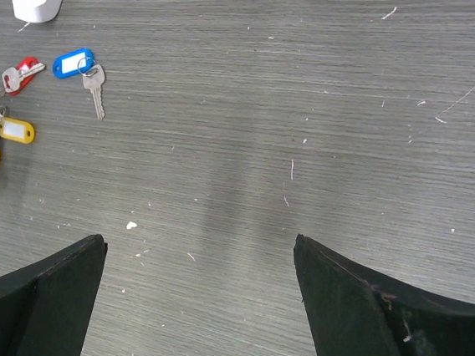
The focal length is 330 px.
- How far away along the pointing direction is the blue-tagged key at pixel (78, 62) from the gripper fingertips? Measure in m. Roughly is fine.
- 0.23 metres.
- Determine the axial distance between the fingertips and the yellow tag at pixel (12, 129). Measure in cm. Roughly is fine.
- 19 centimetres.
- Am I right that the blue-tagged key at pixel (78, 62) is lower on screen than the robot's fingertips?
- No.
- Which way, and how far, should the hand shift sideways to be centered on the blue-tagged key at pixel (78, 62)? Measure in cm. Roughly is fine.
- Left: 12 centimetres.
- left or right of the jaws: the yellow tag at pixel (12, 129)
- Left.
